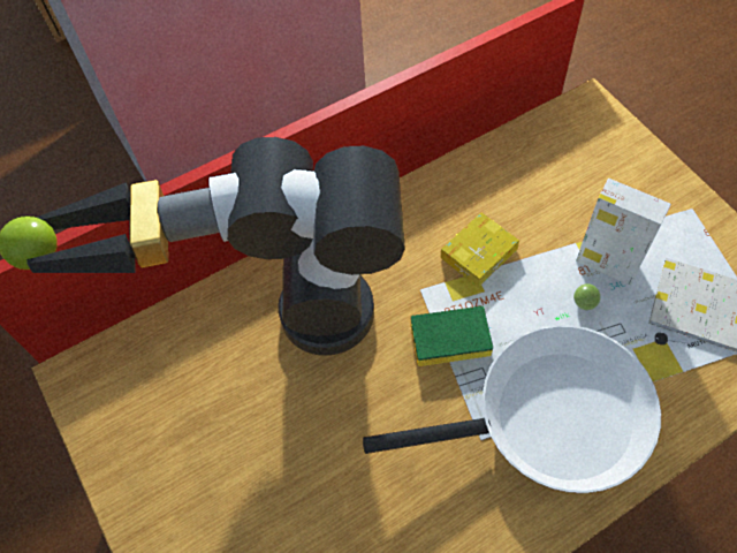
The z-distance from the camera to the sponge at (450, 335) is 111 cm.
Measured in 3D, the distance from the sponge at (450, 335) to the pan at (559, 410) is 19 cm.
The camera is separated from the box at (479, 249) by 118 cm.
The nearer to the camera, of the spot at pixel (547, 400) and the spot at pixel (15, 130), is the spot at pixel (547, 400).
The pan at (559, 410) sits 106 cm from the camera.
Checking the spot at pixel (59, 493) against the spot at pixel (594, 370), the farther from the camera turns out to be the spot at pixel (59, 493).
